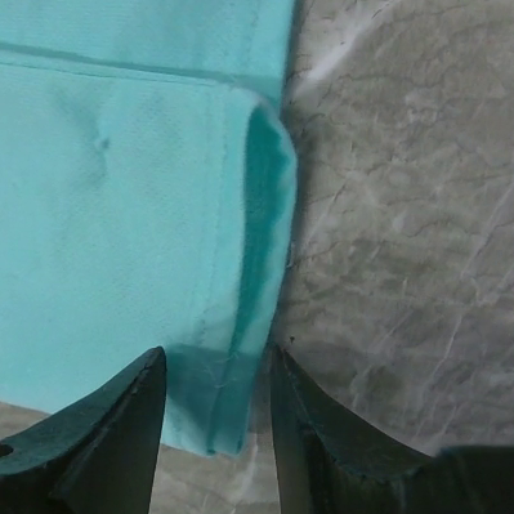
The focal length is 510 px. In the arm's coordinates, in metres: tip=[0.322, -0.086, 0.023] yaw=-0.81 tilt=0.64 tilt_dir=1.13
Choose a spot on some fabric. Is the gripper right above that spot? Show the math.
Fabric: pixel (53, 178)
Where the gripper would land: (220, 355)
Offset right in the picture: about -0.054 m
Offset up in the picture: about 0.052 m
Picture right, in the arm's axes = (cos(yaw), sin(yaw)) = (cos(-0.81), sin(-0.81)) = (0.689, -0.724)
Picture up, in the arm's axes = (-sin(yaw), cos(yaw)) = (0.724, 0.689)
Move = offset right * picture right + offset up * picture up = -0.054 * (0.689, -0.724) + 0.052 * (0.724, 0.689) = (0.000, 0.075) m
Goal = tip + move = (0.322, -0.086) + (0.000, 0.075) = (0.322, -0.011) m
Distance to move = sqrt(0.000^2 + 0.075^2) = 0.075 m
Lined up (within 0.02 m)? 0.075 >= 0.02, so no
